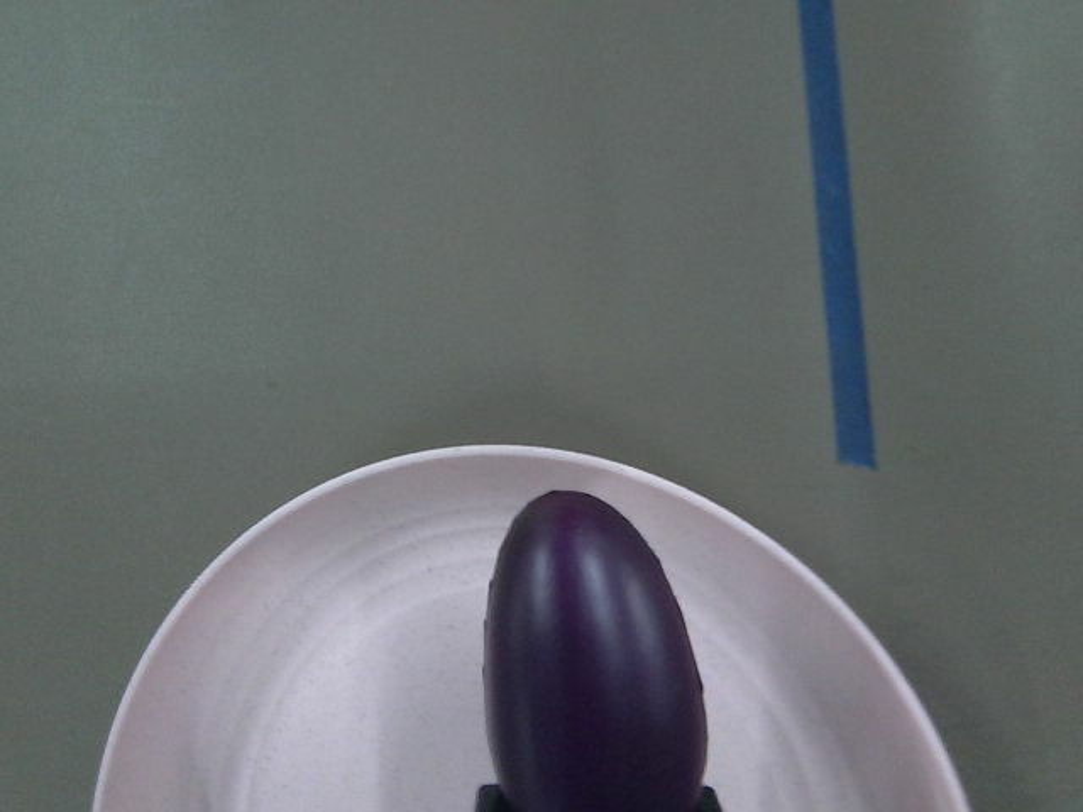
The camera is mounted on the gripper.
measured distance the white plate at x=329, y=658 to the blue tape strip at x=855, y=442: 16.6 centimeters
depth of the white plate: 23.3 centimeters
